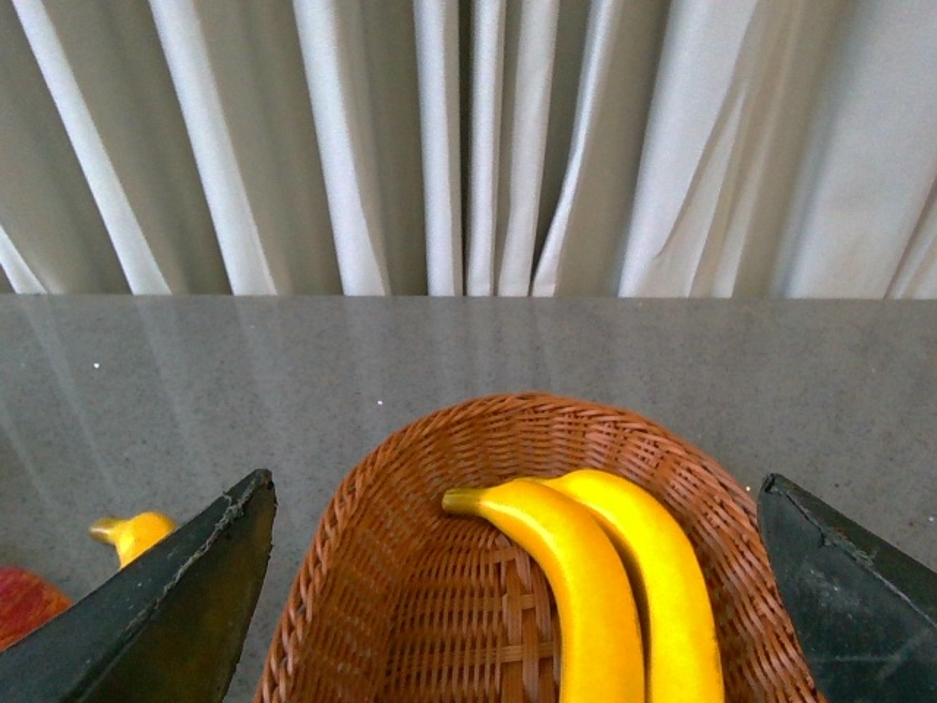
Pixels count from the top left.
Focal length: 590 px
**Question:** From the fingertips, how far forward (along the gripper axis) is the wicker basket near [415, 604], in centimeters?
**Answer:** Still 13.7 centimeters.

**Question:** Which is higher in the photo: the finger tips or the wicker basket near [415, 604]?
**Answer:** In the photo, the finger tips appear higher than the wicker basket near [415, 604].

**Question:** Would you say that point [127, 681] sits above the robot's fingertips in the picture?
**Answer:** No.

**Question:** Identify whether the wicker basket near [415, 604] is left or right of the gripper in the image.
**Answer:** I'm going with left.

